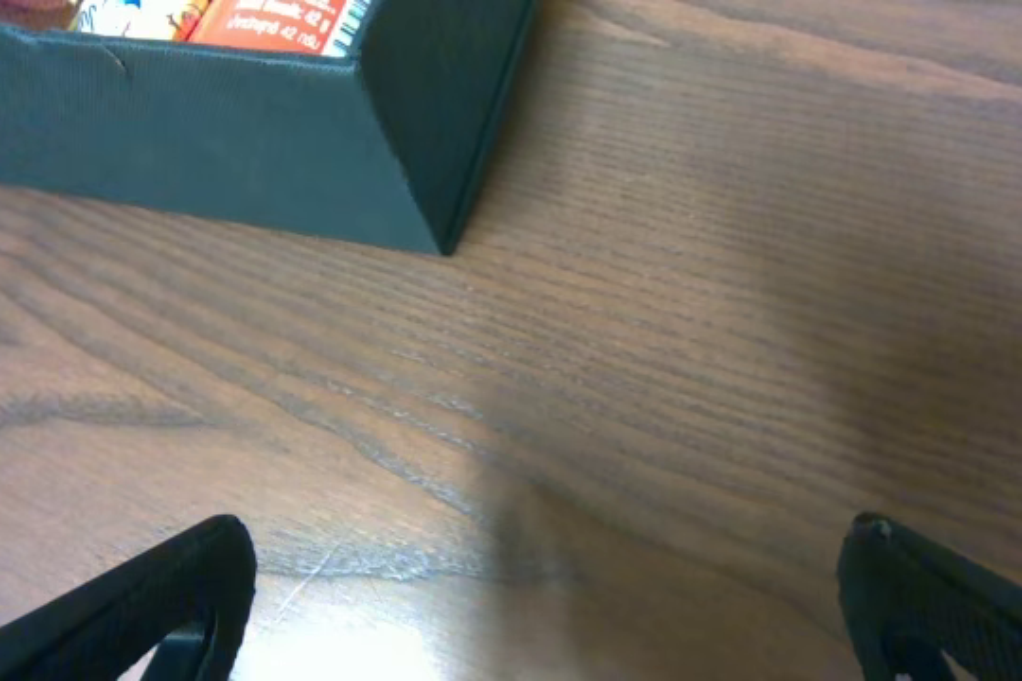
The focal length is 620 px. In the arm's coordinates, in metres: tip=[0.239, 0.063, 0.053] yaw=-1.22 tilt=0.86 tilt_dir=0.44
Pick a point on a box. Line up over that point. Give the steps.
Box: pixel (309, 144)
Going straight down, the gripper lands at: (563, 585)
Offset right in the image ≈ -0.059 m
Offset up in the image ≈ 0.099 m
Image right, in the arm's axes = (cos(yaw), sin(yaw)) = (cos(-1.22), sin(-1.22)) = (0.344, -0.939)
Image up, in the arm's axes = (-sin(yaw), cos(yaw)) = (0.939, 0.344)
Move = offset right · image right + offset up · image up = -0.059 · (0.344, -0.939) + 0.099 · (0.939, 0.344) = (0.073, 0.089) m
New position = tip + move = (0.239, 0.063) + (0.073, 0.089) = (0.312, 0.152) m
Distance to move = √(0.073² + 0.089²) = 0.115 m
Lined up before the move (within 0.02 m)? 0.115 ≥ 0.02, so no
